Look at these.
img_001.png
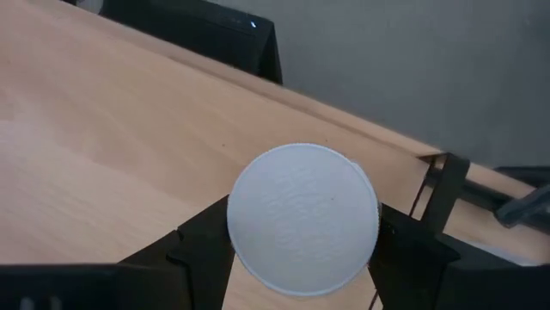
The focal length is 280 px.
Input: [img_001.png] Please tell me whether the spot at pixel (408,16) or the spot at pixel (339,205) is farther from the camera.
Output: The spot at pixel (408,16) sits farther back.
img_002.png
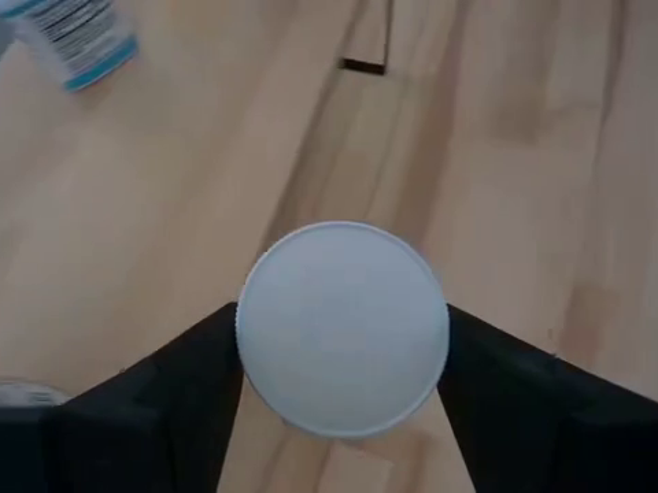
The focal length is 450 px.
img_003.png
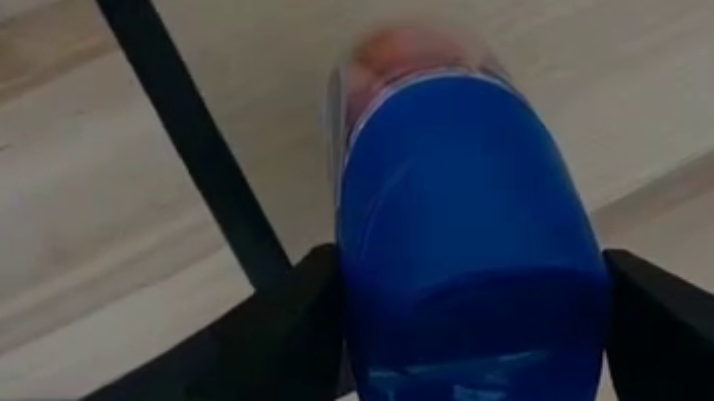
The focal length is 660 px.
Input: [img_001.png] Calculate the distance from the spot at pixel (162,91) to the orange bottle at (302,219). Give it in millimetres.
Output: About 145 millimeters apart.
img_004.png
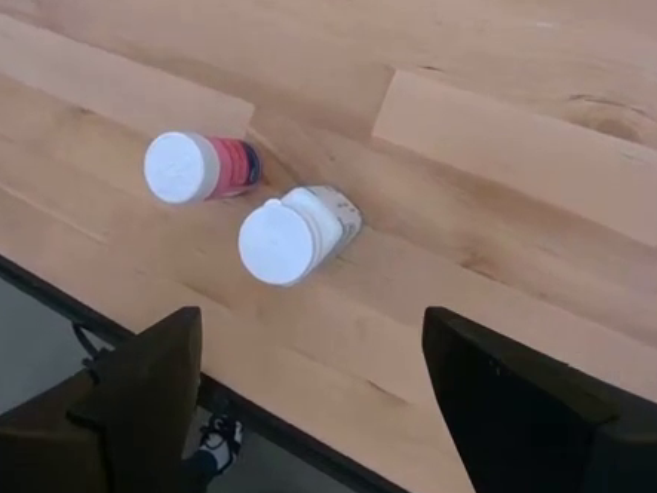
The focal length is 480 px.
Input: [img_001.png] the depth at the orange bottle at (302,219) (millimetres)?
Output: 83 millimeters or so.
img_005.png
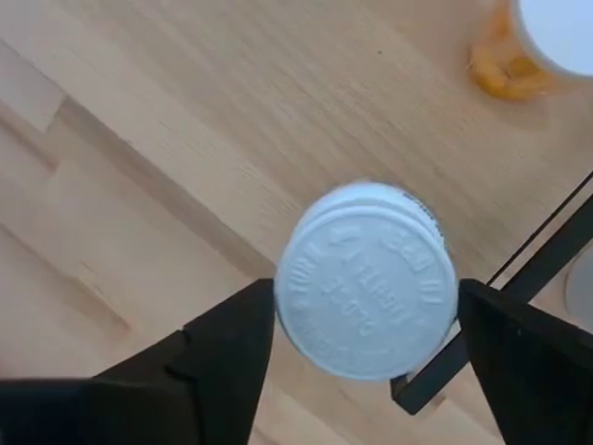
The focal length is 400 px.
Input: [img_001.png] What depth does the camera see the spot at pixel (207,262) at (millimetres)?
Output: It's 69 millimeters away.
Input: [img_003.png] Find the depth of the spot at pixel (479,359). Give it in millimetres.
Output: Close to 92 millimeters.
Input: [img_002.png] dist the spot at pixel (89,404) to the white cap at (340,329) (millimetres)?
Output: About 48 millimeters.
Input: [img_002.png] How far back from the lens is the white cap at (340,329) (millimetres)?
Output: Approximately 91 millimeters.
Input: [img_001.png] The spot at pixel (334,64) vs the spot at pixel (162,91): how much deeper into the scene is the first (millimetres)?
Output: The spot at pixel (334,64) is farther by 865 millimeters.
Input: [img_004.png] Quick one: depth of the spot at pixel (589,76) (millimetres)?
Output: Close to 263 millimeters.
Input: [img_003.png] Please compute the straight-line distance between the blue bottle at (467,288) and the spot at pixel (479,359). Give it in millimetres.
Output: The distance is about 12 millimeters.
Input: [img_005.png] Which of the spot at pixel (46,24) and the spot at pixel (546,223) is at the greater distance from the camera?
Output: The spot at pixel (46,24) is the farther one.
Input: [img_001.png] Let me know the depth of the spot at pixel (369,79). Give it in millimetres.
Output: Around 1038 millimeters.
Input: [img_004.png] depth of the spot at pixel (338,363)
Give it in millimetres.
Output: The camera is 323 millimeters from the spot at pixel (338,363).
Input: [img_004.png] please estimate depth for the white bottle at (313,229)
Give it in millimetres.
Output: I'd say 231 millimeters.
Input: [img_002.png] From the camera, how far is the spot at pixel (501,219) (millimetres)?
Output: Looks like 354 millimeters.
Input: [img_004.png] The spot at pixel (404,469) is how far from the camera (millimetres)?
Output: Its depth is about 321 millimeters.
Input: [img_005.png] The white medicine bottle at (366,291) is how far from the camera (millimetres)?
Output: Its depth is about 98 millimeters.
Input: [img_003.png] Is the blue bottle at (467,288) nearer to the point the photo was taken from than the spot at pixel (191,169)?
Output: Yes.
